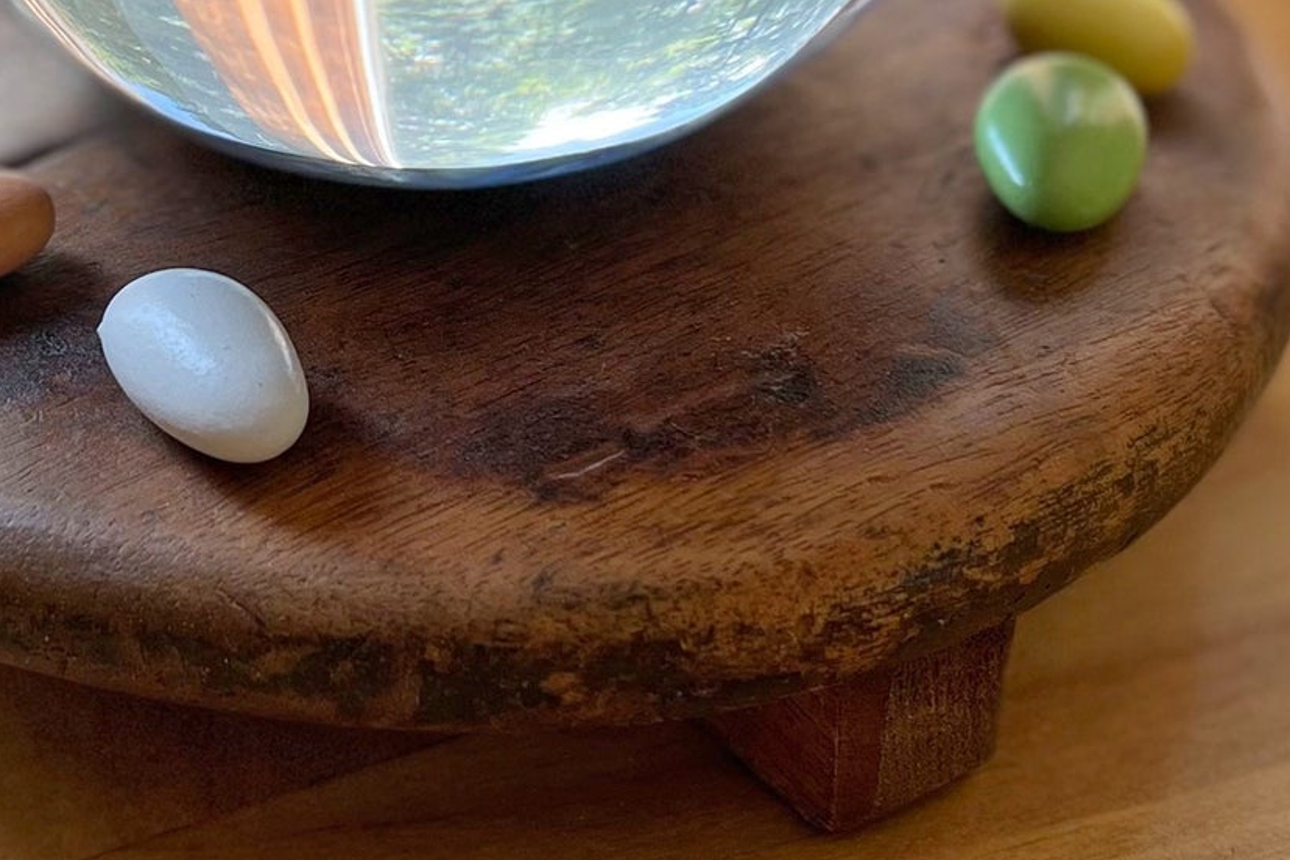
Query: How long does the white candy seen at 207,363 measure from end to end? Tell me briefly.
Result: It's about 0.022m long.
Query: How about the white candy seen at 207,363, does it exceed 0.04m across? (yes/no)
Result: no
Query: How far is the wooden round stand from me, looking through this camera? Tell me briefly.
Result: 0.363m from the camera.
